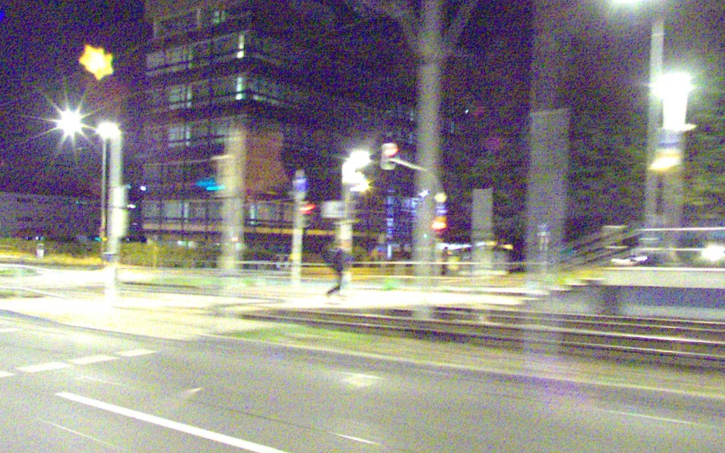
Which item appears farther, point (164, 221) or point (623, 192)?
point (164, 221)

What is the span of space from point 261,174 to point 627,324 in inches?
2087

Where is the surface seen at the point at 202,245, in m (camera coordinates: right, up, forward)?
(-16.43, -1.93, 67.29)

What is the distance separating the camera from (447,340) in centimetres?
1066

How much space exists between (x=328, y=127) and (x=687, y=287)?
189ft

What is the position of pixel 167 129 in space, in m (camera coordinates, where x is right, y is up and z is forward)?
(-20.20, 9.71, 68.03)

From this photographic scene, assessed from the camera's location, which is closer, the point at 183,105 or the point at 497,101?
the point at 497,101

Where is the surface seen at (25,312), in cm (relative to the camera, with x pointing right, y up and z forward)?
(-695, -171, 1327)

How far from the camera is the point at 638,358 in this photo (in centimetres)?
902

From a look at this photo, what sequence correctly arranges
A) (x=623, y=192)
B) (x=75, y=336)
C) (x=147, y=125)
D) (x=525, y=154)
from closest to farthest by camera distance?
(x=75, y=336)
(x=623, y=192)
(x=525, y=154)
(x=147, y=125)

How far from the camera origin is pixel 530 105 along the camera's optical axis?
50.0 m

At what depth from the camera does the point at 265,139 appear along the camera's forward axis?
204 feet

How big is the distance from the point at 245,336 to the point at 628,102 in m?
32.4

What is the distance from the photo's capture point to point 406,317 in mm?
15573

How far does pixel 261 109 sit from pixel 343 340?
2148 inches

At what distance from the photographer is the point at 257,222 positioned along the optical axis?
202ft

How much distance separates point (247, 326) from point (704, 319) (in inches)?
374

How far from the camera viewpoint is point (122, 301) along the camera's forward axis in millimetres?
17661

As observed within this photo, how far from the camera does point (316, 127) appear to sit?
69545mm

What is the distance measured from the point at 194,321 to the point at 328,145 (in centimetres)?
5893

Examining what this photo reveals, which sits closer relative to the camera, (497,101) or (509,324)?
(509,324)

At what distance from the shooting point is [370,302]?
18.2m

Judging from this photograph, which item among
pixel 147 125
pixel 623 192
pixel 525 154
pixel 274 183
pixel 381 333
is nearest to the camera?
pixel 381 333
